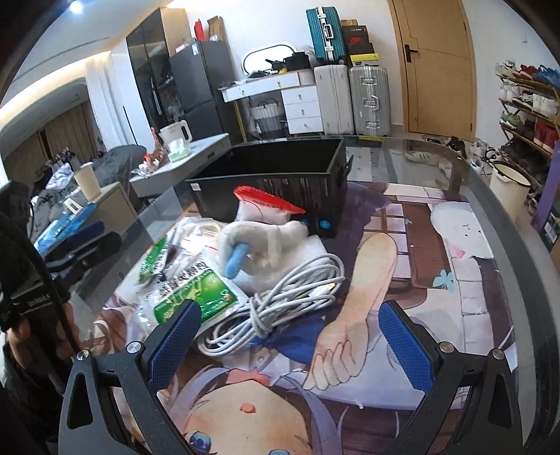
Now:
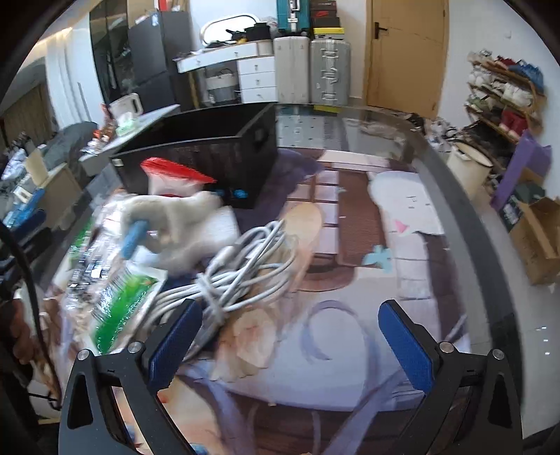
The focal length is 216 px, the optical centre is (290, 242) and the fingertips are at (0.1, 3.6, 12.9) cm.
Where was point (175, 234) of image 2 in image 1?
[274, 258]
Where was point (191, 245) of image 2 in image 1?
[286, 269]
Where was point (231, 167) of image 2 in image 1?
[320, 200]
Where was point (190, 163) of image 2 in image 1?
[279, 194]
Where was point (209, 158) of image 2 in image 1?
[298, 190]
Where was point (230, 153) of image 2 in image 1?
[319, 187]
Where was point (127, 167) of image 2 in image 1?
[204, 193]
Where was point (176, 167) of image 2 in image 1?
[268, 196]
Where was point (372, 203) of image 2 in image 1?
[435, 232]
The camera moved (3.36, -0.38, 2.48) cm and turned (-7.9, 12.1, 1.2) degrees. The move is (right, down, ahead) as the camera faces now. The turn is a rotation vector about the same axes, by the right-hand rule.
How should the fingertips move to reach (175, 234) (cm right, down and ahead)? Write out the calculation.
Same point in image 1: (274, 258)
Lens distortion: too large to triangulate
Estimated depth ~ 13.9 cm
Right of the camera ~ -8.3 cm
Down from the camera ~ -0.6 cm
Offset = (right, down, depth) - fingertips = (-8.3, -0.6, 13.9) - (0.1, 3.6, 12.9) = (-8.4, -4.2, 1.0) cm
Would closing now pinch that exact spot? no
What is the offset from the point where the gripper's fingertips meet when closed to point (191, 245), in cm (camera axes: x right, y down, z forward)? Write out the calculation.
Same point in image 1: (286, 269)
Lens distortion: too large to triangulate
Estimated depth ~ 14.7 cm
Right of the camera ~ -7.3 cm
Down from the camera ~ 0.2 cm
Offset = (right, down, depth) - fingertips = (-7.3, 0.2, 14.7) - (0.1, 3.6, 12.9) = (-7.4, -3.4, 1.8) cm
Would closing now pinch that exact spot? no
